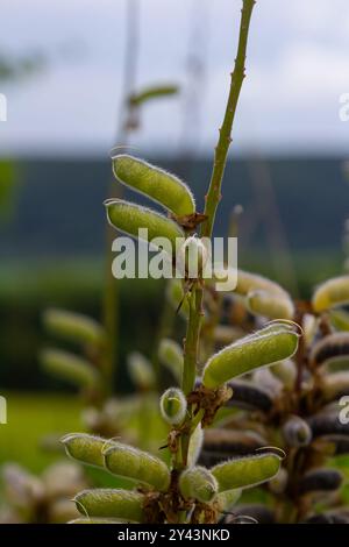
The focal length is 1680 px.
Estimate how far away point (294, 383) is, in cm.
73.4
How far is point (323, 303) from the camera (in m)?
0.74
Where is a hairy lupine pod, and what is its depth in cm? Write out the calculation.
Pixel: (250, 354)
Opposite edges: (203, 377), (297, 333)
Size in pixels = √((297 − 203)² + (377 − 333)²) = 104 px
True size ≈ 3.7 cm
Distance = focal length × true size ÷ size in pixels = 1680 × 3.7 ÷ 104 = 59.8 cm
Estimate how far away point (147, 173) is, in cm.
60.8
